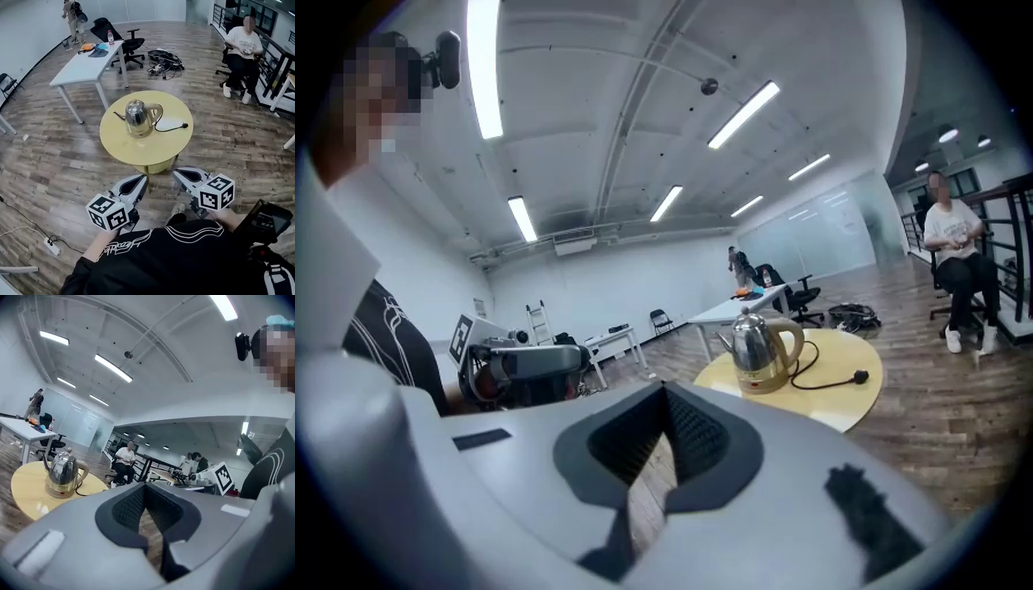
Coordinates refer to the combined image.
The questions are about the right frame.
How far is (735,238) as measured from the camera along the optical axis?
20.514ft

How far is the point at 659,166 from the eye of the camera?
3.050 m

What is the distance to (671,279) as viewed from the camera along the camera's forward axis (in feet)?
16.033

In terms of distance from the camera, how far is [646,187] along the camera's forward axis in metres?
3.593

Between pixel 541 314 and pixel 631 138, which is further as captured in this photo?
pixel 541 314

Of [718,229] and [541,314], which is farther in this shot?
[718,229]

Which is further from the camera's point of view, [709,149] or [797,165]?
[797,165]

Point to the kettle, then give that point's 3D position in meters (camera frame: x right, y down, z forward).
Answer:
[762, 342], at (0.249, 0.122, 0.409)

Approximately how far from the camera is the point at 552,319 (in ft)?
11.726

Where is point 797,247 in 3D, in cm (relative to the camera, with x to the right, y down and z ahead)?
(409.1, -151.4, 454.0)

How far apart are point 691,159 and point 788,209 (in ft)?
11.694

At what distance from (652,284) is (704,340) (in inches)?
125.48

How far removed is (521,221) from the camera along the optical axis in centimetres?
199.8

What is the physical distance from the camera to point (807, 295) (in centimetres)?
185.9

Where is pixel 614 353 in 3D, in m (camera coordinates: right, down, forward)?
(-1.239, 1.381, 3.963)

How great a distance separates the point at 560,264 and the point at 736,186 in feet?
18.161

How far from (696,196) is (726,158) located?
152.1 centimetres

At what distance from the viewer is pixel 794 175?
329.0cm
